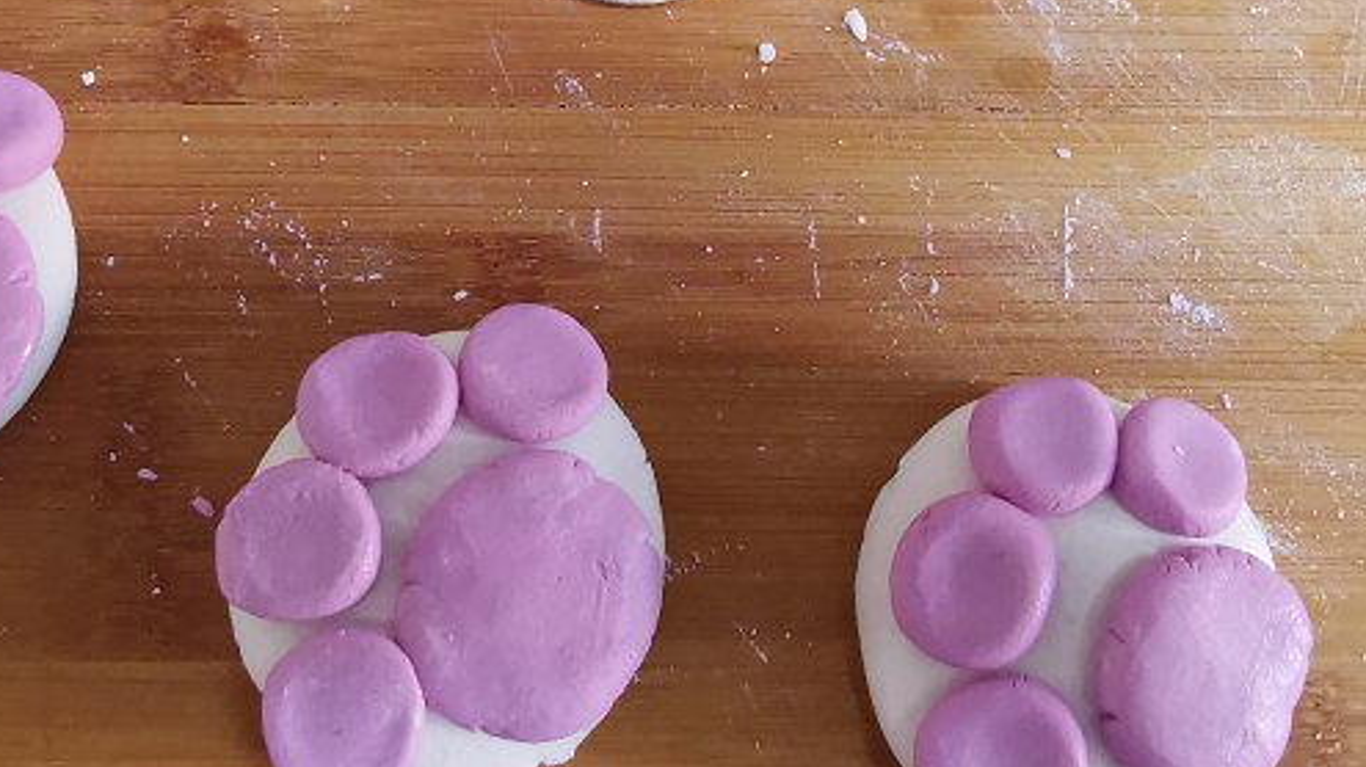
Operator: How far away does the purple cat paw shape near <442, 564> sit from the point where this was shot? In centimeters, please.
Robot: 26.6cm
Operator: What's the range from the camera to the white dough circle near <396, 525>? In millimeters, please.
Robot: 272mm
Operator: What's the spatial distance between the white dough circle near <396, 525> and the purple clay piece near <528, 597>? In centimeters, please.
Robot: 1.8cm
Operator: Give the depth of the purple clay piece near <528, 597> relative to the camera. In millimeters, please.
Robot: 265mm
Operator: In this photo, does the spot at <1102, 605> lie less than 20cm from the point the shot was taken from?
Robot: No
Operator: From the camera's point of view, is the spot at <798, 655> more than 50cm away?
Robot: No
